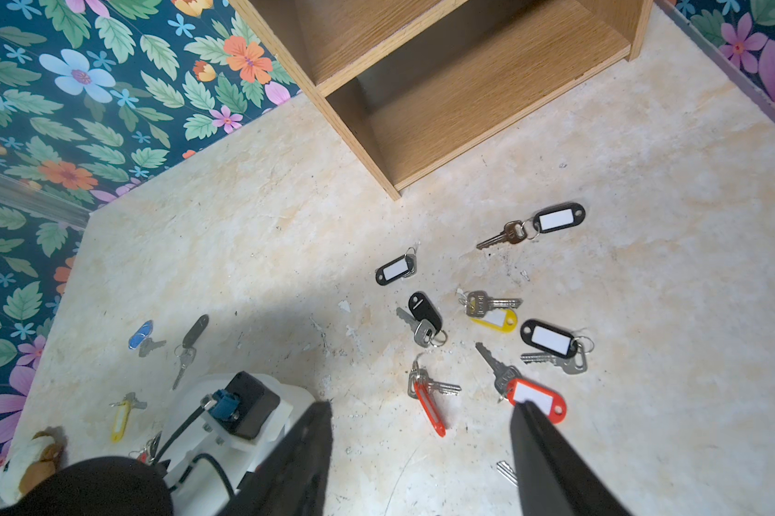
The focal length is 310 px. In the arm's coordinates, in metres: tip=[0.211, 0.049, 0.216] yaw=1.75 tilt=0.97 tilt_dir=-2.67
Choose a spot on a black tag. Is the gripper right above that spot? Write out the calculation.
Black tag: at (421, 307)
Spot straight below the gripper: (507, 408)
Offset right in the image ~ -0.077 m
Offset up in the image ~ 0.089 m
Image right, in the arm's axes = (cos(yaw), sin(yaw)) = (cos(1.75), sin(1.75)) = (-0.178, 0.984)
Image up, in the arm's axes = (-sin(yaw), cos(yaw)) = (-0.984, -0.178)
Move = offset right * image right + offset up * image up = -0.077 * (-0.178, 0.984) + 0.089 * (-0.984, -0.178) = (-0.074, -0.092) m
Goal = tip + move = (0.211, 0.049) + (-0.074, -0.092) = (0.137, -0.043) m
Length of the move = sqrt((-0.074)**2 + (-0.092)**2) = 0.118 m
Lined up (within 0.02 m)? 0.118 >= 0.02, so no
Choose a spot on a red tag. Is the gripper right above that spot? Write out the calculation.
Red tag: at (523, 391)
Spot straight below the gripper: (507, 408)
Offset right in the image ~ 0.015 m
Offset up in the image ~ 0.011 m
Image right, in the arm's axes = (cos(yaw), sin(yaw)) = (cos(1.75), sin(1.75)) = (-0.178, 0.984)
Image up, in the arm's axes = (-sin(yaw), cos(yaw)) = (-0.984, -0.178)
Move = offset right * image right + offset up * image up = 0.015 * (-0.178, 0.984) + 0.011 * (-0.984, -0.178) = (-0.013, 0.013) m
Goal = tip + move = (0.211, 0.049) + (-0.013, 0.013) = (0.198, 0.062) m
Length of the move = sqrt((-0.013)**2 + 0.013**2) = 0.018 m
Lined up (within 0.02 m)? 0.018 < 0.02, so yes
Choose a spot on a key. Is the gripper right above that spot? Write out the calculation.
Key: at (514, 233)
Spot straight below the gripper: (507, 408)
Offset right in the image ~ 0.026 m
Offset up in the image ~ 0.153 m
Image right, in the arm's axes = (cos(yaw), sin(yaw)) = (cos(1.75), sin(1.75)) = (-0.178, 0.984)
Image up, in the arm's axes = (-sin(yaw), cos(yaw)) = (-0.984, -0.178)
Move = offset right * image right + offset up * image up = 0.026 * (-0.178, 0.984) + 0.153 * (-0.984, -0.178) = (-0.155, -0.002) m
Goal = tip + move = (0.211, 0.049) + (-0.155, -0.002) = (0.056, 0.047) m
Length of the move = sqrt((-0.155)**2 + (-0.002)**2) = 0.155 m
Lined up (within 0.02 m)? 0.155 >= 0.02, so no
